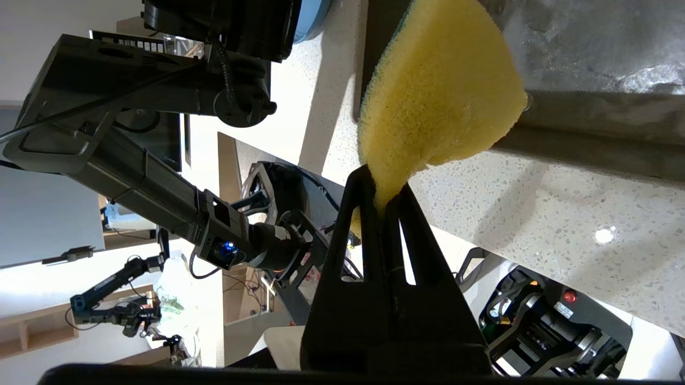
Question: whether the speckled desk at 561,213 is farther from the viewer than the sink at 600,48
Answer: no

